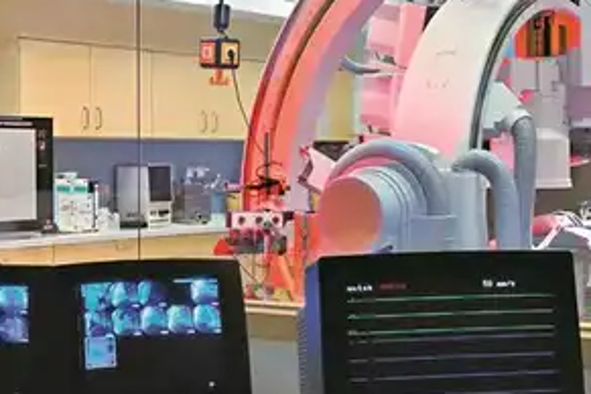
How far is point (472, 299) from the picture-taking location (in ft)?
6.96

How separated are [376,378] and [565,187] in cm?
233

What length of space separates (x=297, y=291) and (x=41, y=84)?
3.77 m

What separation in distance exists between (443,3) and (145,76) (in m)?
3.65

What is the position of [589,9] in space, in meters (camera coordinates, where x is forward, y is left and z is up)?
(4.12, -0.96, 0.61)

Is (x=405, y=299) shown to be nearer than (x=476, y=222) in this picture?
Yes

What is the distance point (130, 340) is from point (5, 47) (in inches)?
181

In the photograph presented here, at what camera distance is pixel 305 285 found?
7.26 feet

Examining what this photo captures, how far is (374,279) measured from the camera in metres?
2.11

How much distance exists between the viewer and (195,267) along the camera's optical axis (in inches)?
96.4

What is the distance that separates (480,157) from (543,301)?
1.15 metres

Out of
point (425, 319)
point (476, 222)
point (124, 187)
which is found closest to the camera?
point (425, 319)

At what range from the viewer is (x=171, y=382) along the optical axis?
7.89 feet

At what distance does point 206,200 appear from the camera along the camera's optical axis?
6669 mm

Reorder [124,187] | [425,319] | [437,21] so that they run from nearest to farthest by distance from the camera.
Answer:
[425,319]
[437,21]
[124,187]

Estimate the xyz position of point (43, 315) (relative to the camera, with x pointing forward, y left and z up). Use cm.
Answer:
(247, 49, -23)

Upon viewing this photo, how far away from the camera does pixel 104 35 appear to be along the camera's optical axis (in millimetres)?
7062

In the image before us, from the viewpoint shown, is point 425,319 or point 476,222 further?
point 476,222

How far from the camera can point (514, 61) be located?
4.07 metres

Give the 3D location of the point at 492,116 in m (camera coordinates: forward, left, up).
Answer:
(3.68, -0.57, 0.23)

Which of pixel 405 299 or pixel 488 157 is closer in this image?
pixel 405 299

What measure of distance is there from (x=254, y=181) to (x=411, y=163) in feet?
3.07

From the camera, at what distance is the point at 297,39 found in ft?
12.6
